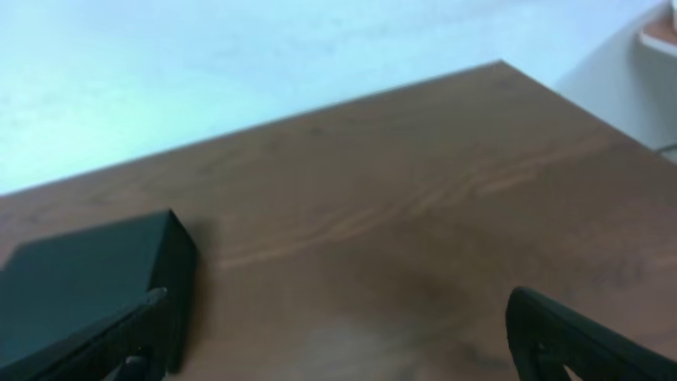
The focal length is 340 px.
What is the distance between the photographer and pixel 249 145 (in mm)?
672

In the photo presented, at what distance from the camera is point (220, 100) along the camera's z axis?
68.6 centimetres

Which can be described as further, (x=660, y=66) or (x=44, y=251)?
(x=660, y=66)

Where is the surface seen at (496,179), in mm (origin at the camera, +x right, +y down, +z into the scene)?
(239, -14, 506)

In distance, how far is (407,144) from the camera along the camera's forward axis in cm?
59.9

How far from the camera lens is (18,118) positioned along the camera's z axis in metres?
0.625

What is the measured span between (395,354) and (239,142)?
492 mm

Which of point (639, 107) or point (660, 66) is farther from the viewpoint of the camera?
point (639, 107)

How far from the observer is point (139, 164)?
68.1 centimetres

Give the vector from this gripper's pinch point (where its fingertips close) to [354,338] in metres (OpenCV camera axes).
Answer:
(0.021, 0.127, 0.276)

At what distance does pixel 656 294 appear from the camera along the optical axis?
1.161 feet

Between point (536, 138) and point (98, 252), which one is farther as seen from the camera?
point (536, 138)

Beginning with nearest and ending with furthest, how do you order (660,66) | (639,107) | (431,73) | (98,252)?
(98,252) < (431,73) < (660,66) < (639,107)

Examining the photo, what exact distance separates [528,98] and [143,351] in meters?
0.725

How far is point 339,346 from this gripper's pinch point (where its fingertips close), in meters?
0.303

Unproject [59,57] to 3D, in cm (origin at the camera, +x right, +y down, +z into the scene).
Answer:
(-47.5, -22.6, 58.5)

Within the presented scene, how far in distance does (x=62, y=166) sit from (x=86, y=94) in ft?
0.570

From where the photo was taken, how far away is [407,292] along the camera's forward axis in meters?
0.399

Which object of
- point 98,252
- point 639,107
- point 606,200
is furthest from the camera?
point 639,107

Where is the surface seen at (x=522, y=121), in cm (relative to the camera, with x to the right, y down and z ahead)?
(32.7, -11.8, 59.7)

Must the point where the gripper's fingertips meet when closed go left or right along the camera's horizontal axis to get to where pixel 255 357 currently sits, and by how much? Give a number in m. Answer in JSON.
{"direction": "left", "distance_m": 0.087}

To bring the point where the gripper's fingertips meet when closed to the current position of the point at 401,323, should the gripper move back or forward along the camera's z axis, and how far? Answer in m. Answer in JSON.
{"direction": "forward", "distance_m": 0.280}

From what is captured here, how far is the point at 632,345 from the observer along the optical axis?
6.3 centimetres

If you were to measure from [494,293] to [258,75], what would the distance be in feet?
1.827

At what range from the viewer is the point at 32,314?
0.351 metres

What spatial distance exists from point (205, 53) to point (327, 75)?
0.774ft

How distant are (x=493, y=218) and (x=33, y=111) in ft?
2.641
